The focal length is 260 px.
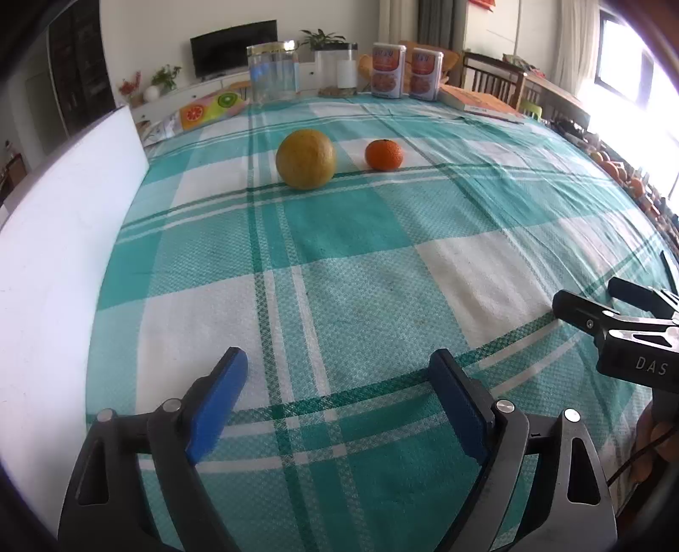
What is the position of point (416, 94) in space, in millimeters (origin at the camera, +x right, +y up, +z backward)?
(167, 392, -428)

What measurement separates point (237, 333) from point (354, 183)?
0.496 feet

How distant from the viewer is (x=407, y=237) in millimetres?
167

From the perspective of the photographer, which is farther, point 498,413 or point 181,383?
point 181,383

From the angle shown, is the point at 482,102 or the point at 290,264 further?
the point at 482,102

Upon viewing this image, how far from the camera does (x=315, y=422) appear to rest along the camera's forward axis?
0.100 m

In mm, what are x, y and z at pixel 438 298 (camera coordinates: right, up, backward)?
(57, -10, -138)

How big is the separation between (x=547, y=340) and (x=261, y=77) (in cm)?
52.0

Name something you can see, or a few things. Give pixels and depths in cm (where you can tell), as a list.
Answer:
- fruit-print bag (210, 108): 33.2 cm
- green-and-white checked tablecloth (361, 263): 15.4 cm
- white board (55, 254)
- small orange tangerine (384, 154): 20.9 cm
- large yellow citrus fruit (306, 159): 17.6 cm

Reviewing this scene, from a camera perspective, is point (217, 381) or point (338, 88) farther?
point (338, 88)

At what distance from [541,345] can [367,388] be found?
10.6cm

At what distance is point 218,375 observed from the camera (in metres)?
0.087

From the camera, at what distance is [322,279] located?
0.147m

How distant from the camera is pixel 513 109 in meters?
0.432

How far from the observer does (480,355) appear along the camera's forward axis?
0.116 m

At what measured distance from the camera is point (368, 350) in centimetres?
12.1

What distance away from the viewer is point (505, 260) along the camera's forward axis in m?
0.155

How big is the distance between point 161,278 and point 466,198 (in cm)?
24.5
